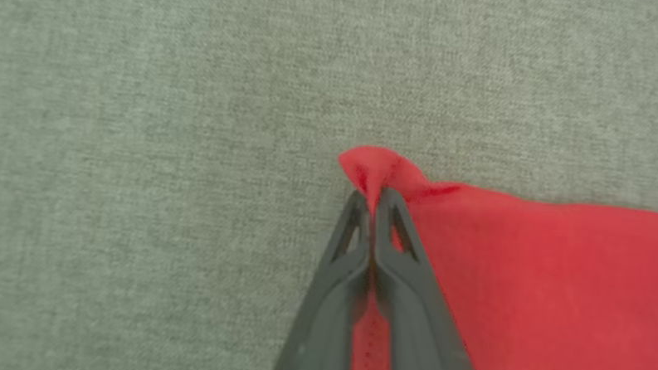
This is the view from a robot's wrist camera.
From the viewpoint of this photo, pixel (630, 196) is 9.8 cm away.
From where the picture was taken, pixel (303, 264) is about 10.1 cm away.
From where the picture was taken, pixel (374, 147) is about 10.1 cm away.
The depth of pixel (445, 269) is 9.9 cm.
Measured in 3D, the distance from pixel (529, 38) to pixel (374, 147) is 5.2 cm.
